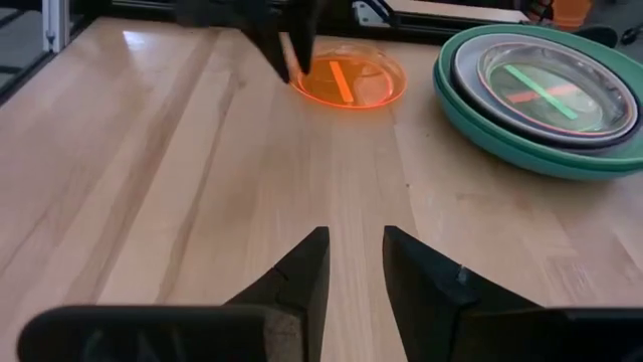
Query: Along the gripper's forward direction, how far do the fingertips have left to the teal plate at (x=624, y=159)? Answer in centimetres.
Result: Approx. 17.6cm
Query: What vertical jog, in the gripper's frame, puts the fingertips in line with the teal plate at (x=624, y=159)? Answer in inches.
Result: Down 1.0in
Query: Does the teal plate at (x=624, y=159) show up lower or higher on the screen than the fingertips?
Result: Higher
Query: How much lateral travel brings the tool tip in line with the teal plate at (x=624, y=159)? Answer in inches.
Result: Right 10.0in
